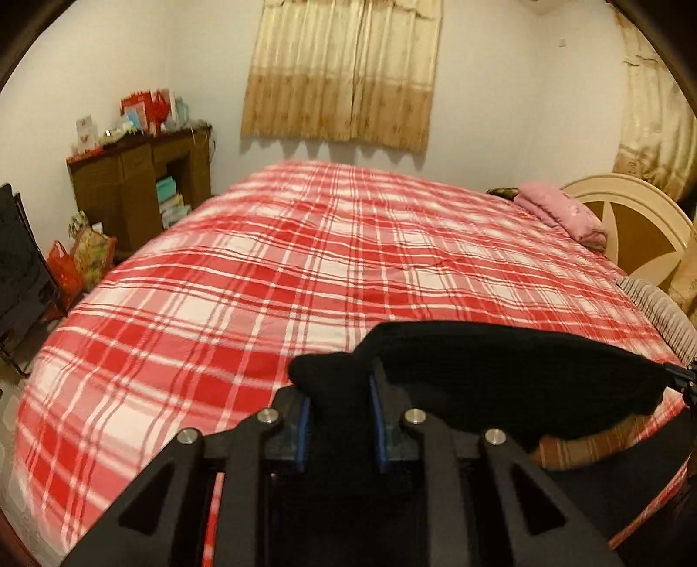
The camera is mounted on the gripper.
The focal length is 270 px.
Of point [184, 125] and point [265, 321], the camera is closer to point [265, 321].
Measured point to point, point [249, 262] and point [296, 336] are 16.0 centimeters apart.
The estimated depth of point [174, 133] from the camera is 131.2 centimeters.
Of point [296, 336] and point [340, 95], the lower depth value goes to point [296, 336].
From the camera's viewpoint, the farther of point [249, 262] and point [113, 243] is point [113, 243].
